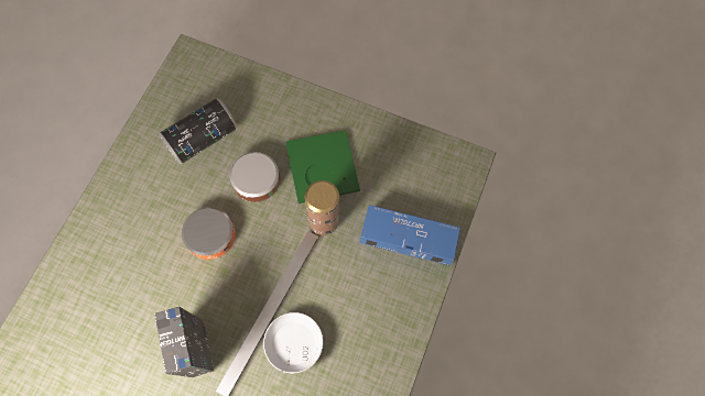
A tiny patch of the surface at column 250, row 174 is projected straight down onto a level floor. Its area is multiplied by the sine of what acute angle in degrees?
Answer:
90
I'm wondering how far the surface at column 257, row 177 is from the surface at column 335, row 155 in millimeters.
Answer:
147
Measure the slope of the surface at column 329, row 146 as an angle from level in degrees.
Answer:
0
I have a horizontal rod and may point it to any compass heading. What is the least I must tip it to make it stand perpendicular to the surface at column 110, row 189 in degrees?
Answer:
90
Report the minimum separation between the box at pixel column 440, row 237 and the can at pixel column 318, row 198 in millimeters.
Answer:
44
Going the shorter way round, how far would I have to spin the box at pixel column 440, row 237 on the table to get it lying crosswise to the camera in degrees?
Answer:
14
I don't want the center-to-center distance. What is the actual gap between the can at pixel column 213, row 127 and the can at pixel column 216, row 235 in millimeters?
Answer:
93
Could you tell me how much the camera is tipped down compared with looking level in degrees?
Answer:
70
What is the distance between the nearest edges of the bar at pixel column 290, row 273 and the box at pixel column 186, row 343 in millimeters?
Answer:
20
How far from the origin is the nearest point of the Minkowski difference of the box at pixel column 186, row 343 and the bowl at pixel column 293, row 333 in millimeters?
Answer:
86
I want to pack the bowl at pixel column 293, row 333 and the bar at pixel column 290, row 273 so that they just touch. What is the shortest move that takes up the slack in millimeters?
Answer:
10
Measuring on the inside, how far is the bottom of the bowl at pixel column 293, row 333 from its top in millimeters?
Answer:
21
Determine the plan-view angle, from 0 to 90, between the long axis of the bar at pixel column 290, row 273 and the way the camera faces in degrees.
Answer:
23
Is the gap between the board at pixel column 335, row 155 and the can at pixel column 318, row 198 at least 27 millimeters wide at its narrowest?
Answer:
No.
